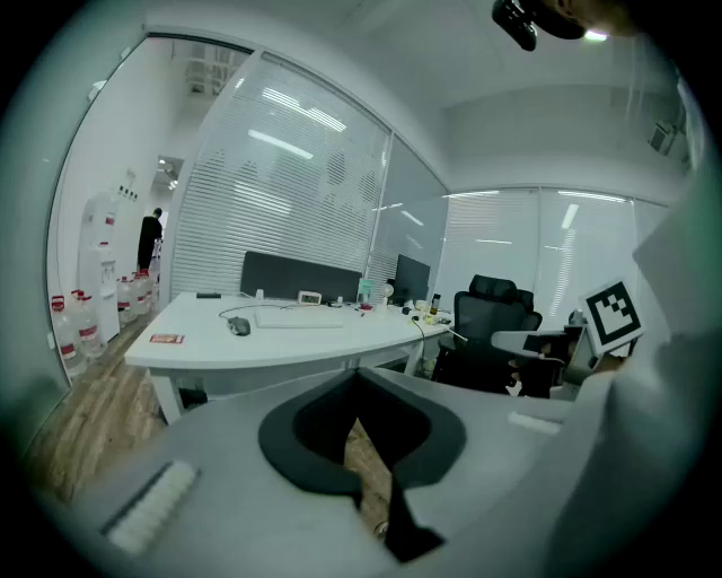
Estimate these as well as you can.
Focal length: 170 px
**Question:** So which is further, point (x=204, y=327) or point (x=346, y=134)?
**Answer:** point (x=346, y=134)

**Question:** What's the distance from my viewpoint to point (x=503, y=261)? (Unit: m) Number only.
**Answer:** 1.669

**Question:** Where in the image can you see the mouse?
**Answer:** (x=238, y=326)

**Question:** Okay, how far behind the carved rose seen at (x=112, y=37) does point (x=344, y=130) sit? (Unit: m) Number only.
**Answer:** Can't see any carved rose.

